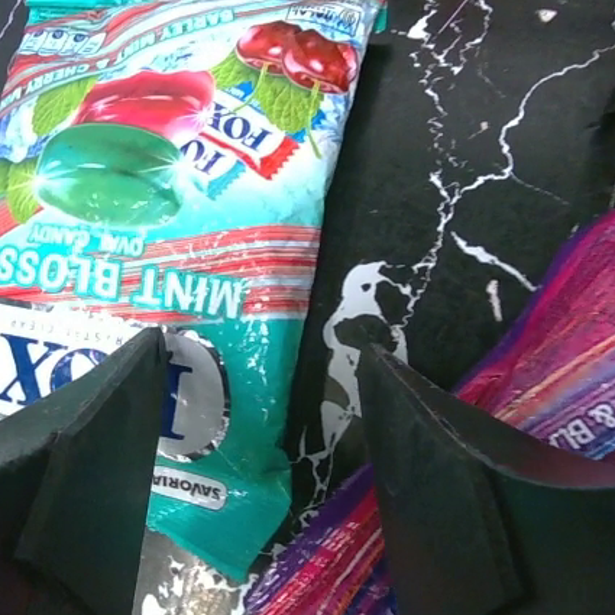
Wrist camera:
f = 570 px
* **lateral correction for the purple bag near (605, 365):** right
